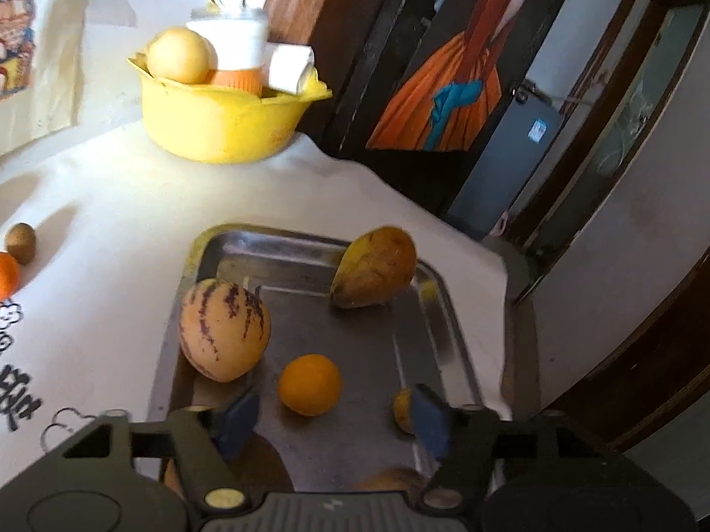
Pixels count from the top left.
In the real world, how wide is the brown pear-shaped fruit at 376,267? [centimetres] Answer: 6.7 centimetres
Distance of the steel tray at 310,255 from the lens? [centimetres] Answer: 29.8 centimetres
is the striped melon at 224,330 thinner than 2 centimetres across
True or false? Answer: false
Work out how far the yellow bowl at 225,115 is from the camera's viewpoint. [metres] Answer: 0.284 metres
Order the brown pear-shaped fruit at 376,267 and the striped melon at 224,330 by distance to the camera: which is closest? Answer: the striped melon
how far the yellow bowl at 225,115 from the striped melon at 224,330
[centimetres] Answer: 20.9 centimetres
